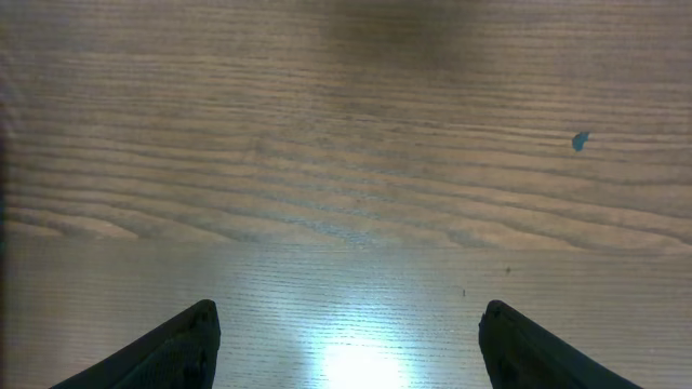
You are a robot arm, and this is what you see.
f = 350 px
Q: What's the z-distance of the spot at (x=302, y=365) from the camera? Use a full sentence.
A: From the lens, the spot at (x=302, y=365) is about 27.8 centimeters away.
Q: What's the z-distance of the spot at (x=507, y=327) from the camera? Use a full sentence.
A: From the lens, the spot at (x=507, y=327) is about 8.1 centimeters away.
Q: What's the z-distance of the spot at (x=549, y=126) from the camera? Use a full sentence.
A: From the lens, the spot at (x=549, y=126) is about 26.3 centimeters away.
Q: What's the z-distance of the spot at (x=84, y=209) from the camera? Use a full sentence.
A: From the lens, the spot at (x=84, y=209) is about 27.3 centimeters away.
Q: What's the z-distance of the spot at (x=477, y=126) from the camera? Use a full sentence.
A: From the lens, the spot at (x=477, y=126) is about 26.4 centimeters away.
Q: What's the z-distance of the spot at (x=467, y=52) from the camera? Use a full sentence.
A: From the lens, the spot at (x=467, y=52) is about 26.1 centimeters away.
